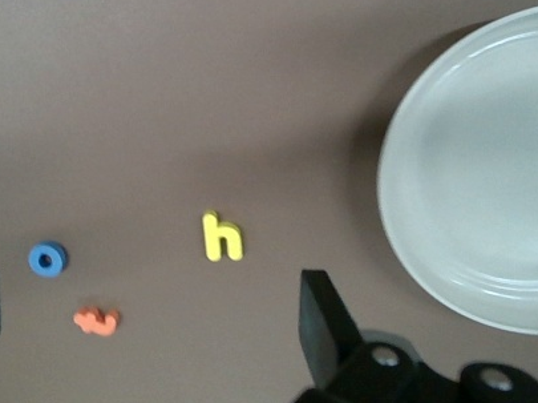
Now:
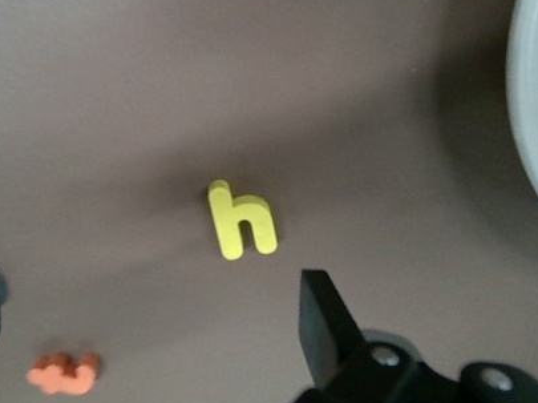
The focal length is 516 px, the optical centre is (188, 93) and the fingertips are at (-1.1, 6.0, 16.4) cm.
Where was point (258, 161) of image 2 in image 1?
[236, 198]
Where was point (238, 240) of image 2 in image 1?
[218, 249]
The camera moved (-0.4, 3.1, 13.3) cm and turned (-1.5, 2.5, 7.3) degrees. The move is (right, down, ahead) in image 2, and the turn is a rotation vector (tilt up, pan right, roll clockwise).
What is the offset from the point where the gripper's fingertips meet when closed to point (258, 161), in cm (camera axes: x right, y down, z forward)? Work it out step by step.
In image 1: (236, 198)
Lens distortion: small
Without the rotation = (236, 198) rotated by (1.5, -2.5, -7.3) degrees = (225, 178)
Disparity in x = 225 − 258 = -33 px
Pixels from centre = 225 − 188 = 37 px
Depth = (focal length × move right − pixels from centre × move ahead) ÷ disparity = (516 × (-0.4) − 37 × 13.3) ÷ (-33) = (-206.4 − 492.1) ÷ (-33) = -698.5 ÷ (-33) = 21.2 cm
Right of the camera = (x − centre x) × depth ÷ focal length = (258 − 188) × 21.2 ÷ 516 = 2.9 cm
Down from the camera = (y − centre y) × depth ÷ focal length = (161 − 93) × 21.2 ÷ 516 = 2.8 cm
From the fingertips = (right, down, depth) − fingertips = (2.9, 2.8, 21.2) − (-1.1, 6.0, 16.4) = (4.0, -3.2, 4.8) cm
If I closed now, would that point be between the fingertips? no
